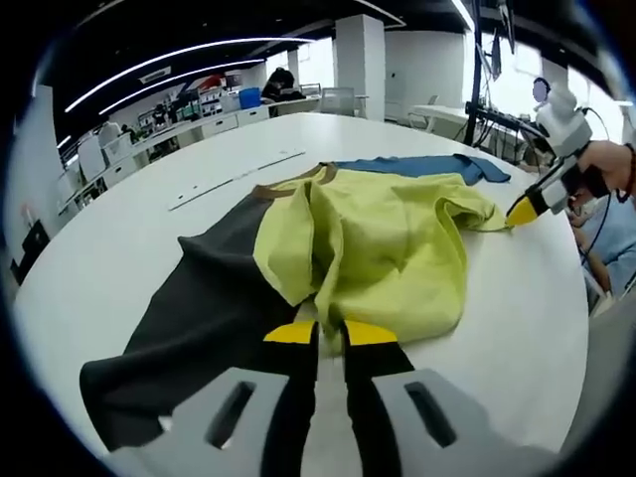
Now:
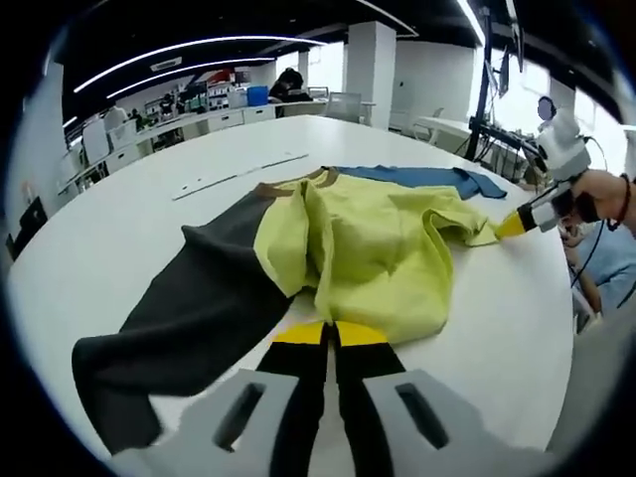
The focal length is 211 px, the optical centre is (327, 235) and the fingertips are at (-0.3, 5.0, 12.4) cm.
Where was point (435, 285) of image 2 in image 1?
[449, 279]
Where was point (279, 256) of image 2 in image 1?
[282, 263]
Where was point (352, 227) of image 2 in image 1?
[356, 224]
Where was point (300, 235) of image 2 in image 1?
[305, 238]
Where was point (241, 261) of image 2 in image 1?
[241, 271]
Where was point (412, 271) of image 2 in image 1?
[424, 266]
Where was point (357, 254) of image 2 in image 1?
[363, 253]
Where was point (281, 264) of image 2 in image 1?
[285, 271]
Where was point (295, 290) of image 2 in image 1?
[301, 298]
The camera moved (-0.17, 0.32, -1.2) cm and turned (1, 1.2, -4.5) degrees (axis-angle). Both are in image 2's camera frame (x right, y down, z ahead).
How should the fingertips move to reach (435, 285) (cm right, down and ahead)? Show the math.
In image 1: (449, 279)
Lens distortion: too large to triangulate
Depth ≈ 15.4 cm
Right of the camera ≈ 8.9 cm
Down from the camera ≈ 4.2 cm
From the fingertips = (right, down, depth) - fingertips = (8.9, 4.2, 15.4) - (-0.3, 5.0, 12.4) = (9.2, -0.8, 3.0) cm
Would the fingertips close on that exact spot? no
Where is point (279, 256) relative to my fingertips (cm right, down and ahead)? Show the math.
In image 1: (282, 263)
Lens distortion: small
With the camera's turn undone = (282, 263) rotated by (-1, -1.2, 4.5) degrees = (275, 263)
Shift in y = 263 - 256 = 7 px, too small to triangulate
Depth ≈ 14.1 cm
Right of the camera = (x - centre x) × depth / focal length = (279 - 327) × 14.1 / 211 = -3.2 cm
Down from the camera = (y - centre y) × depth / focal length = (256 - 235) × 14.1 / 211 = 1.4 cm
From the fingertips = (right, down, depth) - fingertips = (-3.2, 1.4, 14.1) - (-0.3, 5.0, 12.4) = (-2.9, -3.6, 1.7) cm
Would the fingertips close on that exact spot? no
